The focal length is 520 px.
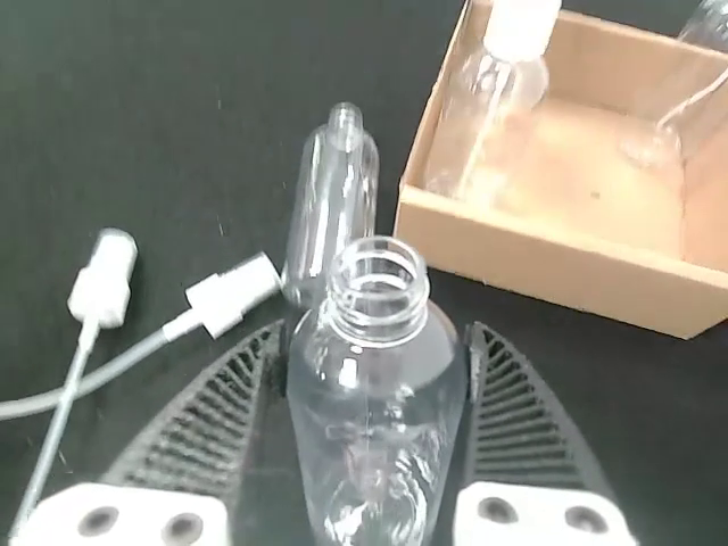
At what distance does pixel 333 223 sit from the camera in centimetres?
25.4

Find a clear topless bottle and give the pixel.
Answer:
(366, 432)

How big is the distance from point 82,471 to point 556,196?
11.05 inches

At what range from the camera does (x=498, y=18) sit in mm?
192

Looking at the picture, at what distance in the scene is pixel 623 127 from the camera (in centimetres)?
32.6

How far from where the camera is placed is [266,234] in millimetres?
281

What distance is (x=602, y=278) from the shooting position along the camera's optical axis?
9.16 inches

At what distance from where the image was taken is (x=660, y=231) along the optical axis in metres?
0.288

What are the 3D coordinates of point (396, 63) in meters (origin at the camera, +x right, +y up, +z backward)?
(0.026, 0.140, -0.355)

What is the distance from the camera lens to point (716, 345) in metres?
0.250

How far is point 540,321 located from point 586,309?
0.023 m

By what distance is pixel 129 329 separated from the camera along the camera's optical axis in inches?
10.11

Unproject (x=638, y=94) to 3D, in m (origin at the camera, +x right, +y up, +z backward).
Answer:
(0.168, 0.104, -0.311)

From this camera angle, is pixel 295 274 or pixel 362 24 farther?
pixel 362 24

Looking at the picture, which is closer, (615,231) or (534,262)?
(534,262)

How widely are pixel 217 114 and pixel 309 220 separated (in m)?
0.115

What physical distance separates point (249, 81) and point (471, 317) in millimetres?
209

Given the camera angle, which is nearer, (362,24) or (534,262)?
(534,262)
